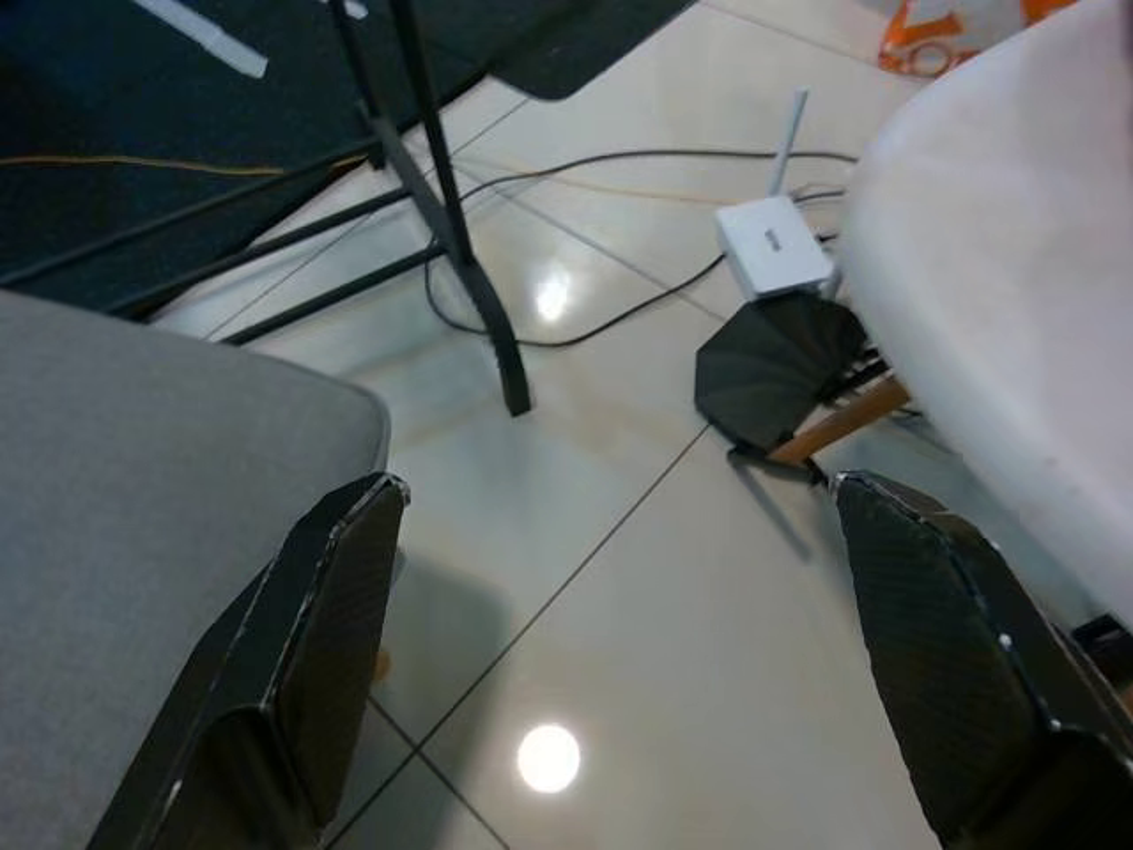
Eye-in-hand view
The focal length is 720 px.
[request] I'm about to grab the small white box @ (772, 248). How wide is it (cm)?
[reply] It measures about 10.7 cm.
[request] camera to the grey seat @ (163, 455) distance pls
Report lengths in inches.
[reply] The camera is 15.2 in from the grey seat @ (163, 455).
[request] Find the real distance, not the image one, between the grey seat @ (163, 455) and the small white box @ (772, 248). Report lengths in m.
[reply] ~0.731 m
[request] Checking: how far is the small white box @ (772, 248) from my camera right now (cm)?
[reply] The small white box @ (772, 248) sits about 89.5 cm away.
